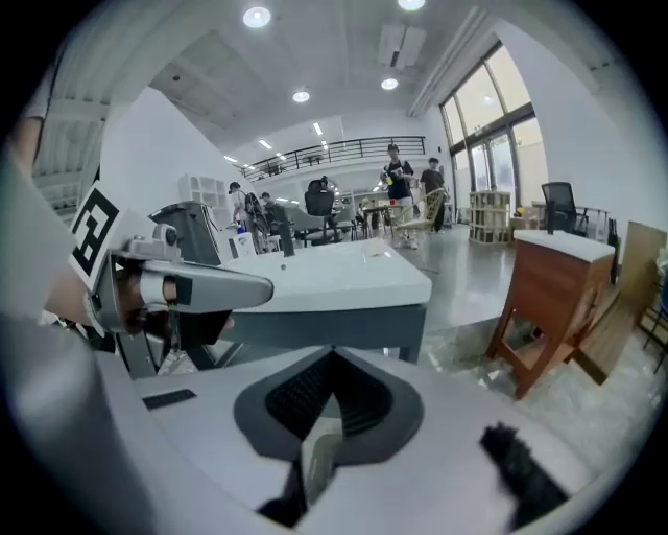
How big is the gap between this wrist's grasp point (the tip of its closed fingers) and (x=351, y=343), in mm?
143

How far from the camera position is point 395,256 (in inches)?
13.21

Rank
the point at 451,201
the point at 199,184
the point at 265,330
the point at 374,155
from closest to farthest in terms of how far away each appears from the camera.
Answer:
the point at 265,330 → the point at 199,184 → the point at 451,201 → the point at 374,155

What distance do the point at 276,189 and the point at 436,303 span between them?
21.787ft

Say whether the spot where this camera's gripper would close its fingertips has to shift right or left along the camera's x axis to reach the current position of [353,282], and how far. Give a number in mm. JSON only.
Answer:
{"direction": "right", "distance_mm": 30}

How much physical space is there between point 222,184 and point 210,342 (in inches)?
153.97

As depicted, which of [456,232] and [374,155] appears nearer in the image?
[456,232]

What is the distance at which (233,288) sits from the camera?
0.347 ft

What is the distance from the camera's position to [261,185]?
18.412 feet

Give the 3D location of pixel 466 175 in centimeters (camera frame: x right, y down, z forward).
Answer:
(384.3, -284.1, 348.7)

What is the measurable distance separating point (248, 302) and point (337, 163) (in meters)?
6.339

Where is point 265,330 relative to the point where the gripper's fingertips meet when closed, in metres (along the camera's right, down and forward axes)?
(-0.116, 0.051, 0.140)

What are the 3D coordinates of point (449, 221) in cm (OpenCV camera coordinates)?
(362.3, -159.0, 434.4)

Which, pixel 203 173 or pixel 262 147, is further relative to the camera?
pixel 262 147

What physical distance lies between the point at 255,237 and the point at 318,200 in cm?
171.9

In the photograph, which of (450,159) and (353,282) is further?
(450,159)

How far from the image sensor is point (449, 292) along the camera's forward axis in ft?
3.265

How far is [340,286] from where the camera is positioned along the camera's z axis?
21.6 centimetres

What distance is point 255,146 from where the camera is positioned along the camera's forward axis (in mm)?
5355

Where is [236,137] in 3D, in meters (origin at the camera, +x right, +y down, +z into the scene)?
(-4.198, -5.527, 4.713)

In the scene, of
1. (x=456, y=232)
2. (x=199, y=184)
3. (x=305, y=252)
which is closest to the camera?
(x=305, y=252)

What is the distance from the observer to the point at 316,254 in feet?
1.585

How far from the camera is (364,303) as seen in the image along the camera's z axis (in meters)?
0.206

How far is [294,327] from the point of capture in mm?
236

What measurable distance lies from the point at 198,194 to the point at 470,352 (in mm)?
3932

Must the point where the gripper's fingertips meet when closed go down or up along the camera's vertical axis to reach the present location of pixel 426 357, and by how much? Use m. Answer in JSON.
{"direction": "down", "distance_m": 0.430}

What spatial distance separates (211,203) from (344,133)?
558.0cm
